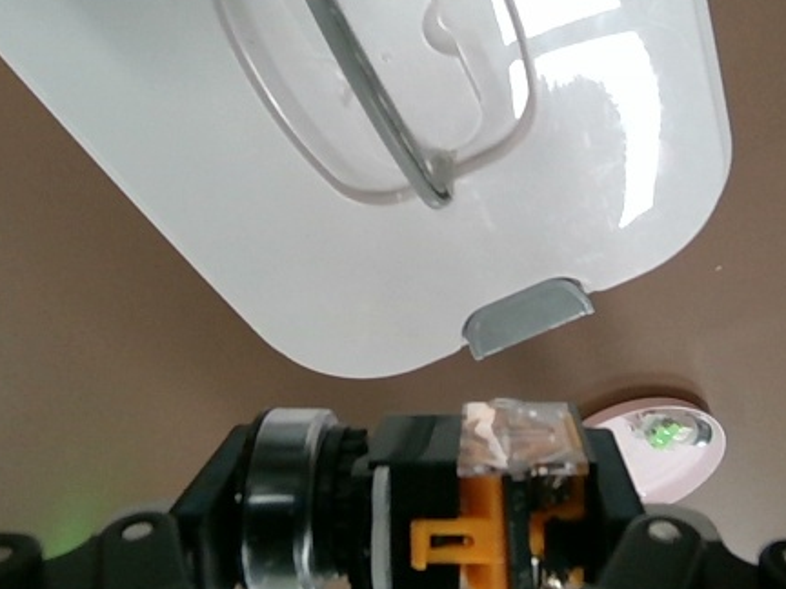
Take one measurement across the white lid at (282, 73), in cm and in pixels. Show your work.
Real size ≈ 26.2 cm
Opposite edges: (17, 73), (719, 73)
Size in pixels = 719 − 17 = 702 px
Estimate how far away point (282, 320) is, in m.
0.326
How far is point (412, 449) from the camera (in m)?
0.128
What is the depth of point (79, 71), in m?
0.244
